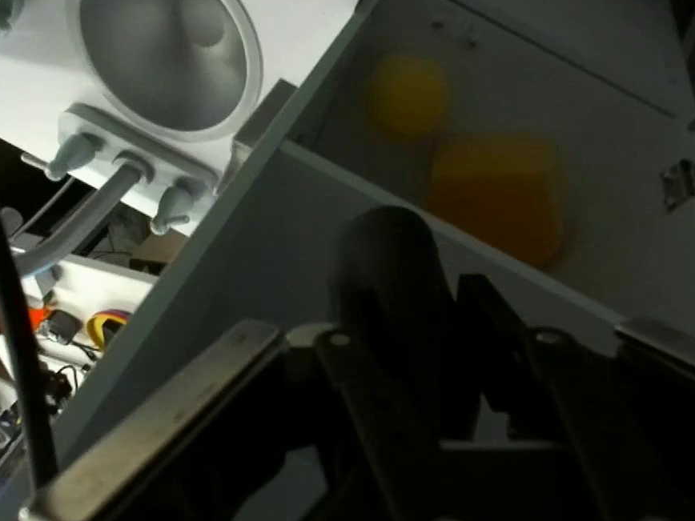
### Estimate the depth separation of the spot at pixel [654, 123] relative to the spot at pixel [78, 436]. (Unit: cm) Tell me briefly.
Around 28.7 cm, I think.

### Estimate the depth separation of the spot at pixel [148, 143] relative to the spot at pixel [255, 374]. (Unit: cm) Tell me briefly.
Around 38.1 cm, I think.

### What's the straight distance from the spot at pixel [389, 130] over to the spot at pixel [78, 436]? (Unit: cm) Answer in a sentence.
My estimate is 37.8 cm.

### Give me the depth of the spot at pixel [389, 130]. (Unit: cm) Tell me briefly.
About 48.5 cm from the camera.

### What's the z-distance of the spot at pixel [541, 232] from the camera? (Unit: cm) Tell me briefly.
About 49.3 cm from the camera.

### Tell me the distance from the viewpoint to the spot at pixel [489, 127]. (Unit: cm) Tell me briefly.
About 48.5 cm.

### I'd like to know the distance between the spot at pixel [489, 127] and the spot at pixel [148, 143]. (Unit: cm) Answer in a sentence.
They're about 28.5 cm apart.

